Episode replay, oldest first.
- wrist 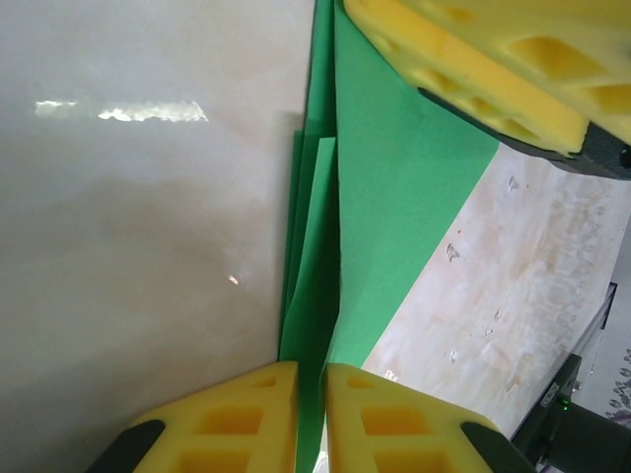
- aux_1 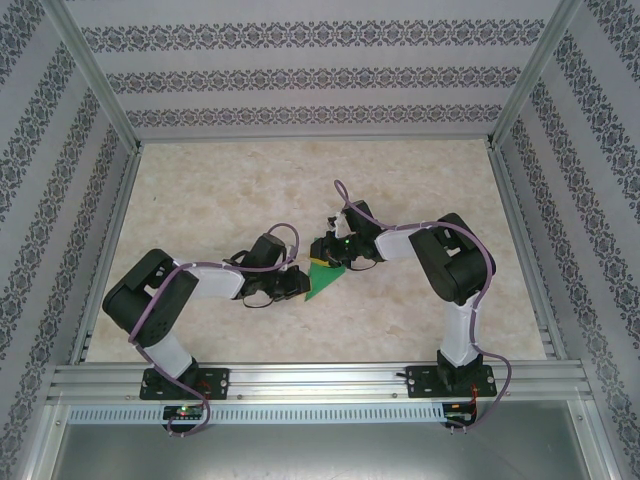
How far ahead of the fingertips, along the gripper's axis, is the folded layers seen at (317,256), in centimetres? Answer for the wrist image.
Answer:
0.7 centimetres
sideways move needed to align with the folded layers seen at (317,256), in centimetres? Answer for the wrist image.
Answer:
right by 0.1 centimetres
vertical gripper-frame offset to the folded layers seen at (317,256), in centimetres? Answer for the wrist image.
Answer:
up by 3.1 centimetres
